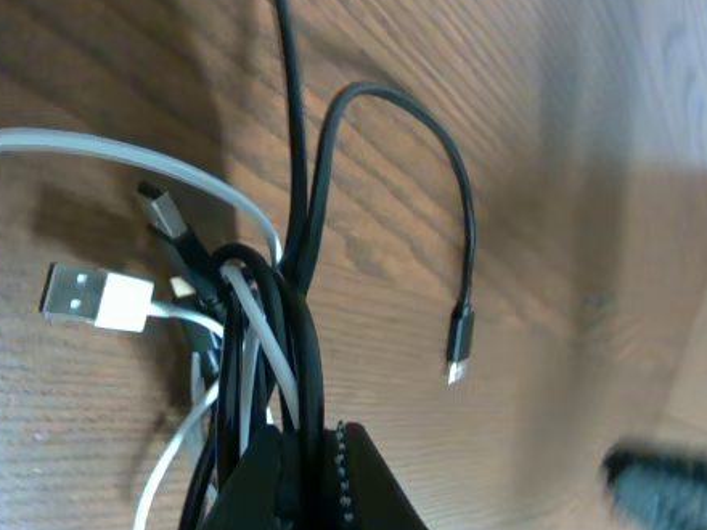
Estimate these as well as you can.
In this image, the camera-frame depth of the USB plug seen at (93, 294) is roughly one hundred thirty-eight millimetres.
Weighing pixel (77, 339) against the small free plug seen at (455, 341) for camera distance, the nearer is pixel (77, 339).
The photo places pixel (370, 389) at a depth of two hundred fifty-two millimetres.
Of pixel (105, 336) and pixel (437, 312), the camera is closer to pixel (105, 336).
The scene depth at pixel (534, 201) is three hundred thirty-four millimetres.
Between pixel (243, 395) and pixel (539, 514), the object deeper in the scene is pixel (539, 514).
